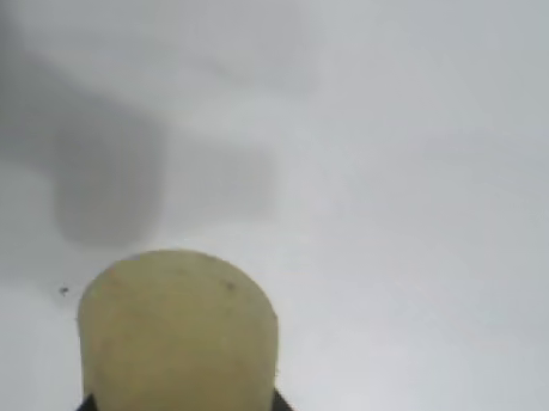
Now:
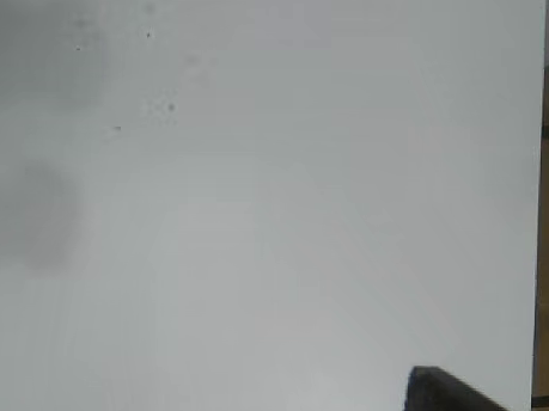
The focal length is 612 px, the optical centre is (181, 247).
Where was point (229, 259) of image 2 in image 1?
out of view
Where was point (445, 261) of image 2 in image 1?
out of view
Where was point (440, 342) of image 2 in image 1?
out of view
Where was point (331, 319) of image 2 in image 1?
out of view
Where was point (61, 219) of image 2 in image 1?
out of view
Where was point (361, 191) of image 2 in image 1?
out of view
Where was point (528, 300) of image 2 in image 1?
out of view
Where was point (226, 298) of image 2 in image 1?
out of view
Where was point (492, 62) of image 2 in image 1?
out of view
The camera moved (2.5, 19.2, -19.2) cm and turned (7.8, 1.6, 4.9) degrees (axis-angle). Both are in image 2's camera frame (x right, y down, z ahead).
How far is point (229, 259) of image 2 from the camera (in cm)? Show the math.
In image 1: out of view, so can't triangulate
Estimated depth ≈ 38.8 cm
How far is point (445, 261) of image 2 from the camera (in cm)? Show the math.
In image 1: out of view, so can't triangulate
Estimated depth ≈ 39.4 cm
